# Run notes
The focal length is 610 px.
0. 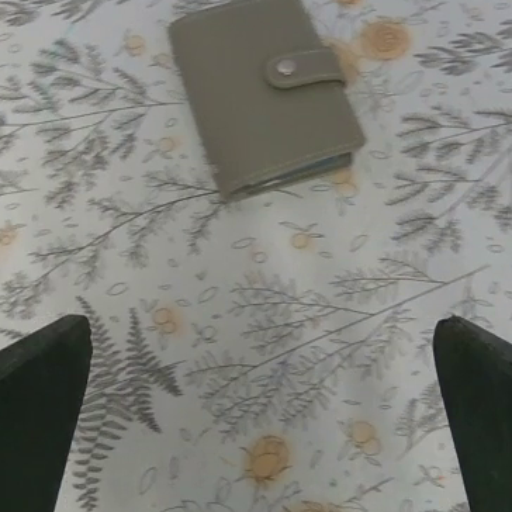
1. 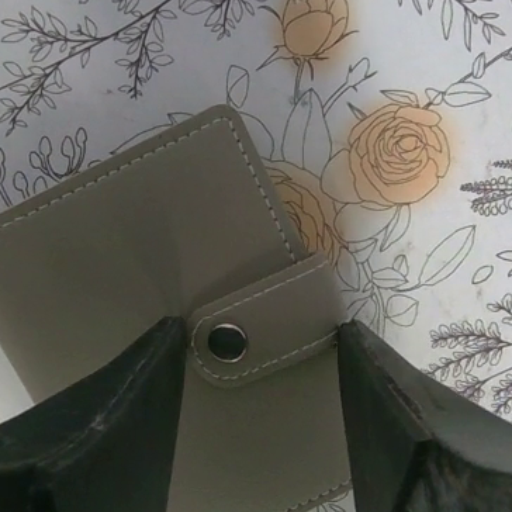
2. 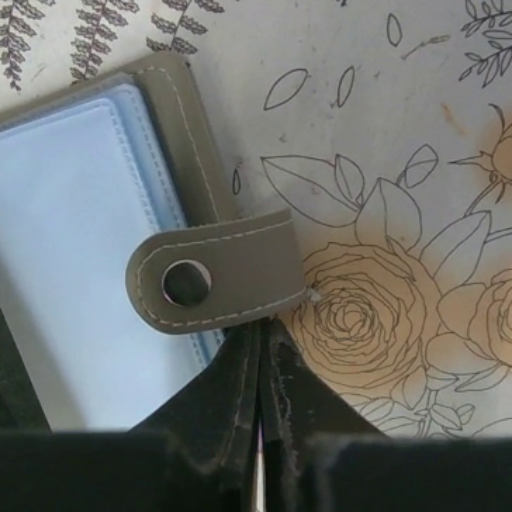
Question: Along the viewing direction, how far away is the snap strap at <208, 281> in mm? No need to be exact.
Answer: 132 mm, roughly.

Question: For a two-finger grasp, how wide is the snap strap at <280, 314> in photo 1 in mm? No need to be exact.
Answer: 23 mm

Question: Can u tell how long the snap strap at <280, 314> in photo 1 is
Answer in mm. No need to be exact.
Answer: It's about 39 mm long.

